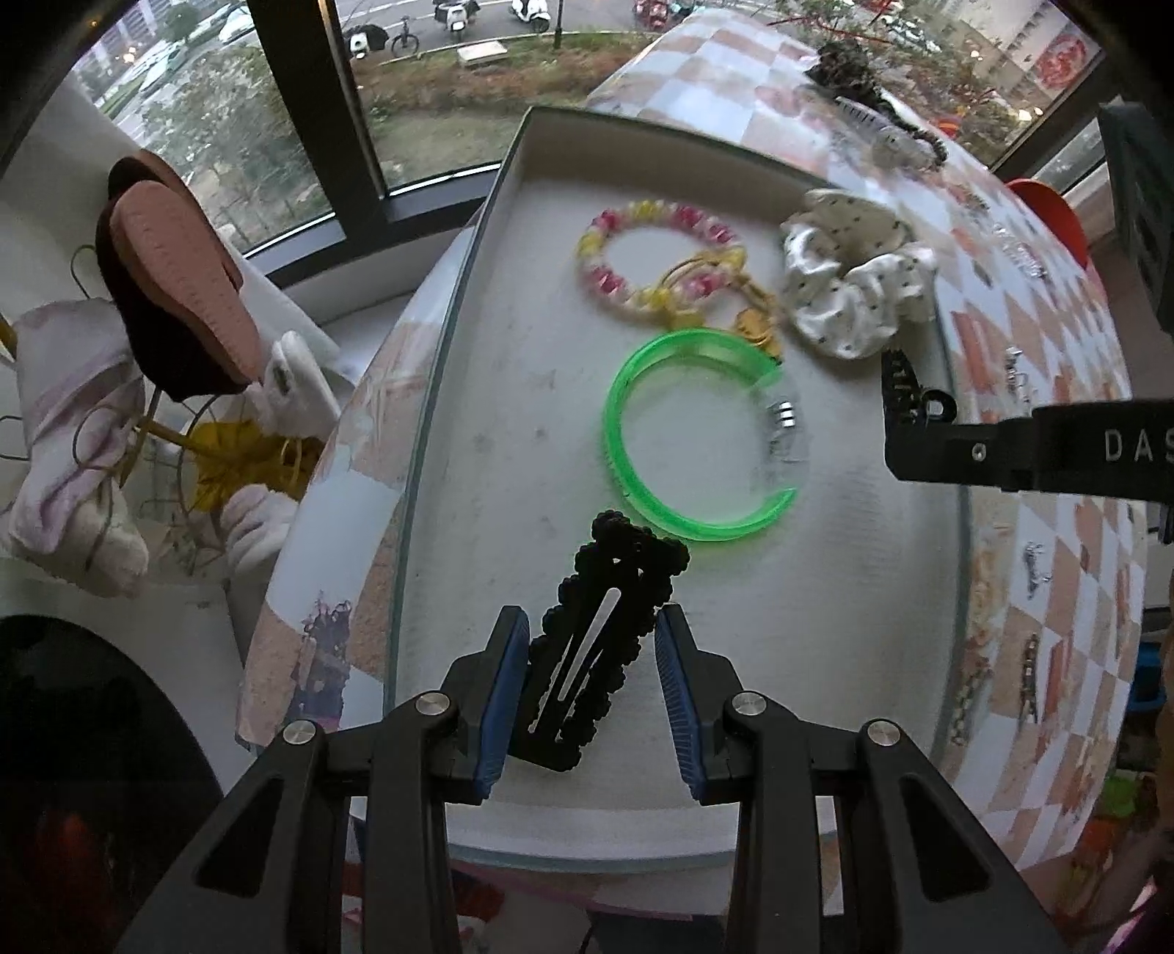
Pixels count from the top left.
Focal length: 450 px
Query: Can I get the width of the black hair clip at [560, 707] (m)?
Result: ~0.027 m
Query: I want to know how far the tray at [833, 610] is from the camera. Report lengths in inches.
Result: ~6.3 in
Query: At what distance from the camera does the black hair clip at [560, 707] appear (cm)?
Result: ~12.0 cm
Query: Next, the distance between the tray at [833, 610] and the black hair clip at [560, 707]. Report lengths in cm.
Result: ~11.5 cm
